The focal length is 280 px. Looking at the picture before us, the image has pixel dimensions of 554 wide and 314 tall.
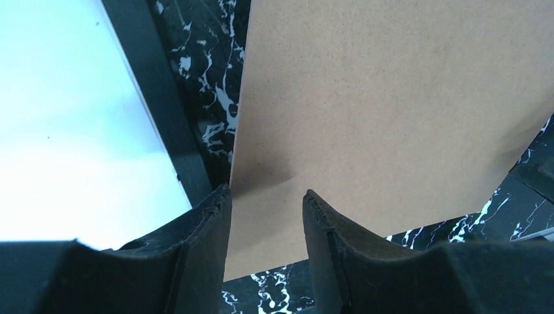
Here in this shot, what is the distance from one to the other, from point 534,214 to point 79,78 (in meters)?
0.491

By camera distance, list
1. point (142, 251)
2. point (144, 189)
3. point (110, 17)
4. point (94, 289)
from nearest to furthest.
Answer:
point (94, 289) < point (142, 251) < point (110, 17) < point (144, 189)

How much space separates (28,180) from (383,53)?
217 millimetres

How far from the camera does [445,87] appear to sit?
0.616ft

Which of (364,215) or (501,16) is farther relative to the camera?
(364,215)

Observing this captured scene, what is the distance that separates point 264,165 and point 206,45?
77mm

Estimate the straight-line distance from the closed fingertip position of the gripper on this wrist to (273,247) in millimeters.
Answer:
76

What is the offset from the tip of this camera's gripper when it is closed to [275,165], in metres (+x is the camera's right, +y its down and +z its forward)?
(0.004, -0.014, 0.015)

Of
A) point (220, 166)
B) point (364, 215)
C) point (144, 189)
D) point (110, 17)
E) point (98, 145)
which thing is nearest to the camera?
point (110, 17)

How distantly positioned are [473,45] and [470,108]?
5.2 cm

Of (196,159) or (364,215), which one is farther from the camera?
(364,215)

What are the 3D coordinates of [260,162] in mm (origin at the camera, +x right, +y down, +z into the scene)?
(-7, 1, 159)

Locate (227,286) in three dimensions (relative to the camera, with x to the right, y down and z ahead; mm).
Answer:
(-47, 131, 291)

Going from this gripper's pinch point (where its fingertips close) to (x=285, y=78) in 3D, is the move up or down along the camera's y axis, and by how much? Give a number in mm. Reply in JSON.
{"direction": "up", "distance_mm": 57}

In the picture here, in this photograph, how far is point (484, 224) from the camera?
339 mm

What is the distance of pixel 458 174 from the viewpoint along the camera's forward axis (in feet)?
0.845

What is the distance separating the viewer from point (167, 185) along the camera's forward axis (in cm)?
18.6

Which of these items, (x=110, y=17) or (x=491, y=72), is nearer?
(x=110, y=17)

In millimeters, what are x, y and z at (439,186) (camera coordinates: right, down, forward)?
(153, 25, 257)

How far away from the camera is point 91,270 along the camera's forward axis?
0.037m

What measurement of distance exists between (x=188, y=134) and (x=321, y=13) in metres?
0.097

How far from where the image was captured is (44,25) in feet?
0.420

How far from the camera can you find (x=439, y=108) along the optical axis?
0.648 feet

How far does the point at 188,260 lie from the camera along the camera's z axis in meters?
0.067

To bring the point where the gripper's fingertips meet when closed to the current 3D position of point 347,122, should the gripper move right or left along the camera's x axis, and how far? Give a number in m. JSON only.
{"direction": "right", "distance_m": 0.048}

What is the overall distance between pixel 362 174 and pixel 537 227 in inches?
13.66

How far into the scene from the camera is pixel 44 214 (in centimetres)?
17.8
